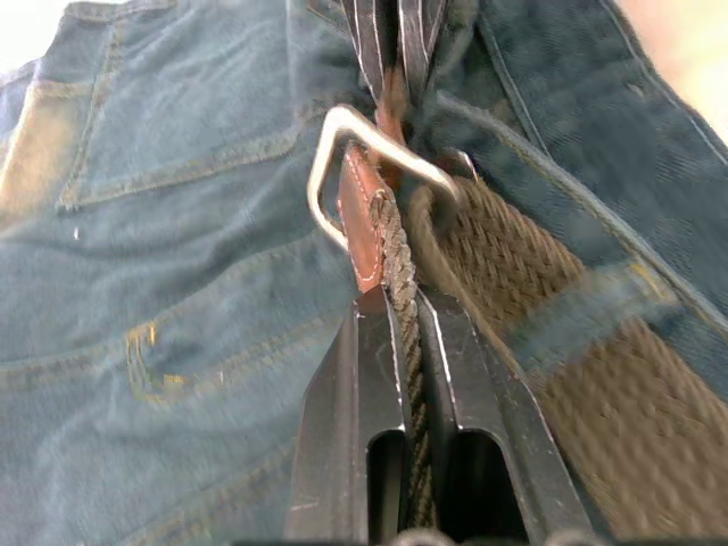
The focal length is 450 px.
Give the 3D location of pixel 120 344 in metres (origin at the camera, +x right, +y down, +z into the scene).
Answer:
(-0.103, 0.031, 0.189)

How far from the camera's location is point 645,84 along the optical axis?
136 millimetres

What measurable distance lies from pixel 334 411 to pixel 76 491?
0.540 feet

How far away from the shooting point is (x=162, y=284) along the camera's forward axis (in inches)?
7.67

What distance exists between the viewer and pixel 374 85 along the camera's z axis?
15.4 centimetres

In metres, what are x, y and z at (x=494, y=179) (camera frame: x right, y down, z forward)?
(0.041, -0.029, 0.138)

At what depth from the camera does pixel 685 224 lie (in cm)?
11.2

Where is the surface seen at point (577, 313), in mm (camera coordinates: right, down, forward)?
(52, 10, 108)

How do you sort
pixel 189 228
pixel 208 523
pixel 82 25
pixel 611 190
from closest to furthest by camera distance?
pixel 611 190 < pixel 208 523 < pixel 189 228 < pixel 82 25

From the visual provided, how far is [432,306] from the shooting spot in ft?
0.244

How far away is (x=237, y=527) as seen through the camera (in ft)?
0.475

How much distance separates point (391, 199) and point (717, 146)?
9.6 cm

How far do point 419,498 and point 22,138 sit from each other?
13.41 inches

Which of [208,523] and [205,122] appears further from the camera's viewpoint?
[205,122]

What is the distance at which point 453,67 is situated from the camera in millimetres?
160

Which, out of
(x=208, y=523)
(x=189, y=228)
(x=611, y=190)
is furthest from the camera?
(x=189, y=228)

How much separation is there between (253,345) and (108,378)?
0.070m

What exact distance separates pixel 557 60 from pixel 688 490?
0.430 ft

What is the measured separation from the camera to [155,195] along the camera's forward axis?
225mm

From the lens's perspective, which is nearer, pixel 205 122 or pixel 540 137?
pixel 540 137

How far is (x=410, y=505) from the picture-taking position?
0.063m

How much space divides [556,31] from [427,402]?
0.477 feet

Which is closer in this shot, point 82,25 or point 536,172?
point 536,172
